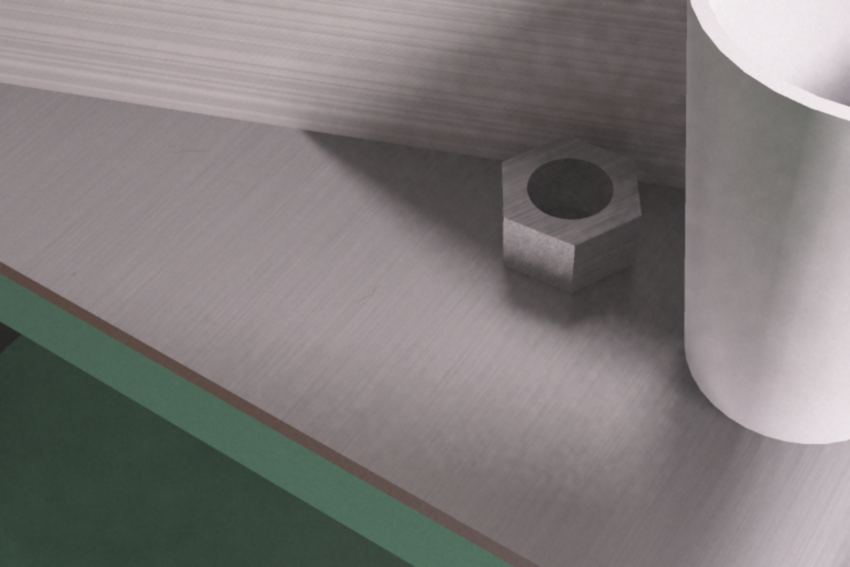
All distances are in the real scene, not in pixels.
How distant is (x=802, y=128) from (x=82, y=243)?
0.190m

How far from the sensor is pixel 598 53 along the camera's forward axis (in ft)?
0.990

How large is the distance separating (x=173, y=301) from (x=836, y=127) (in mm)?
169

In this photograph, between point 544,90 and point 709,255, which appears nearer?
point 709,255

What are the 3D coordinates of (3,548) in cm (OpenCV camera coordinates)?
(-32.8, 20.6, 99.4)

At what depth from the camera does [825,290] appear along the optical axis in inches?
9.05

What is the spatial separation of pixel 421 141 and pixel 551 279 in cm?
5.8

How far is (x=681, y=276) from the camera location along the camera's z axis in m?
0.307

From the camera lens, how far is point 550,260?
30.1cm

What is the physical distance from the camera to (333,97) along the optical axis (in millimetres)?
335

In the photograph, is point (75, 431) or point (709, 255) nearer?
point (709, 255)

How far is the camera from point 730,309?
0.252 m

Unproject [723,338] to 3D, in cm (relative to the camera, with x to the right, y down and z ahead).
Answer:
(6.1, 1.1, 26.1)

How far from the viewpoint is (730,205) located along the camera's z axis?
0.754ft

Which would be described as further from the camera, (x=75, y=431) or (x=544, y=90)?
(x=75, y=431)

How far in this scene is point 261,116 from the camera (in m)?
0.347

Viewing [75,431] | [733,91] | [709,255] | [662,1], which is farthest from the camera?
[75,431]

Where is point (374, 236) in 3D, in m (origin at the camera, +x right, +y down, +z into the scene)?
(-0.013, -0.012, 0.320)

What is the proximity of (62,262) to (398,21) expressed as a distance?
0.102 meters

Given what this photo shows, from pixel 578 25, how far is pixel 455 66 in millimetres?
35

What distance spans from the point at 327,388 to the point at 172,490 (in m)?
0.768

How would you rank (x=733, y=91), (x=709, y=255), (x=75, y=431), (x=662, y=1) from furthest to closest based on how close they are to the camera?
(x=75, y=431) → (x=662, y=1) → (x=709, y=255) → (x=733, y=91)

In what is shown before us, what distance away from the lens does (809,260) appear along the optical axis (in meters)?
0.225
